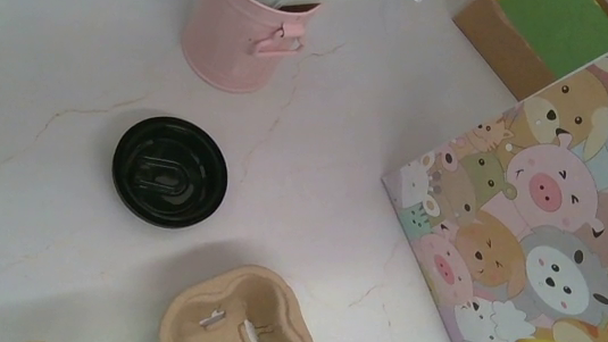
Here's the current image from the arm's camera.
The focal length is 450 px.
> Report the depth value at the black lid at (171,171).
around 14.1 inches
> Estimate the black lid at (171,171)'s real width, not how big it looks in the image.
around 3.5 inches
